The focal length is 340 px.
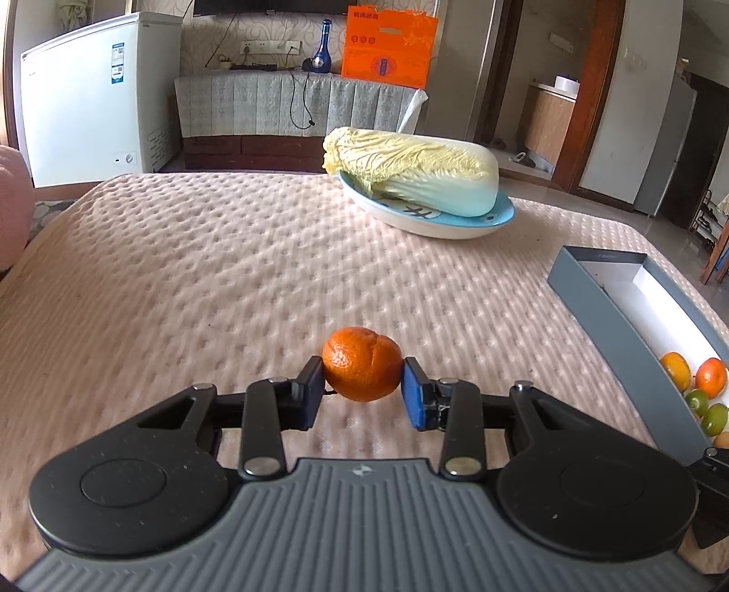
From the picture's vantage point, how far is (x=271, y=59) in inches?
62.80

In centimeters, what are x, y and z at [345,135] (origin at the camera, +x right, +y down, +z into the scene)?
(-2.0, -16.3, 34.6)

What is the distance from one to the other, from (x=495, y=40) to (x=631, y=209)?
6.984ft

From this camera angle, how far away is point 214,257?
0.262 meters

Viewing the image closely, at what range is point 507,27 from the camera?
239.6 centimetres

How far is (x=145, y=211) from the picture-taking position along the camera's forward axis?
0.306 meters

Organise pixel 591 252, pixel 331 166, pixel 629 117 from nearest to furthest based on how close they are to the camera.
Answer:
pixel 591 252, pixel 331 166, pixel 629 117

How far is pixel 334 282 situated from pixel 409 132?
1.523m

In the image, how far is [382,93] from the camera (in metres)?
1.423

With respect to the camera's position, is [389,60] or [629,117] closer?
[389,60]

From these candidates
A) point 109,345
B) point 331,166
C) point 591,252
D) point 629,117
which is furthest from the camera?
point 629,117

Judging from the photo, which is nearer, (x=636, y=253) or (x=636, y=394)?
(x=636, y=394)

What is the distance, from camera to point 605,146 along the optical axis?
2048 millimetres

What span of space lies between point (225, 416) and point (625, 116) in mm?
3111

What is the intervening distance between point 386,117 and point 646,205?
2894mm

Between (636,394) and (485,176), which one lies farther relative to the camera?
(485,176)

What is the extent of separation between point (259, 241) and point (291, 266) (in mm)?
47

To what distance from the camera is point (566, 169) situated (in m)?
2.303

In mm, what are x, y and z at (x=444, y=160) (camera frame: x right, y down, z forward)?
(83, -130, 329)

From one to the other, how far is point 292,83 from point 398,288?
1.491 metres

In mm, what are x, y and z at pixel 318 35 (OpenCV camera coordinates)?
(-256, -1409, 1524)

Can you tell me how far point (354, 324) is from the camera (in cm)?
22.8

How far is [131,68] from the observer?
39.13 inches
